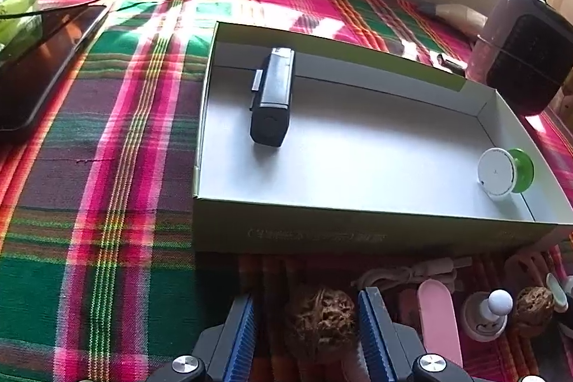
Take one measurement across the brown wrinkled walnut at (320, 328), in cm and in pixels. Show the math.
Physical size ≈ 2.8 cm
Endpoints: (320, 285), (320, 363)
Size in the image = 363 - 285 = 78 px
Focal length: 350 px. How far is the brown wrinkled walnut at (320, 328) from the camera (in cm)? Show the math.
Depth = focal length × physical size / size in the image = 350 × 2.8 / 78 = 12.6 cm
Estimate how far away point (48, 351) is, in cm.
9.5
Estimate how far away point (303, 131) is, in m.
0.200
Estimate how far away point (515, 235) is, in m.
0.169
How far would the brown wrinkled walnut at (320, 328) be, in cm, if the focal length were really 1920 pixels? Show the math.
Depth = focal length × physical size / size in the image = 1920 × 2.8 / 78 = 68.9 cm
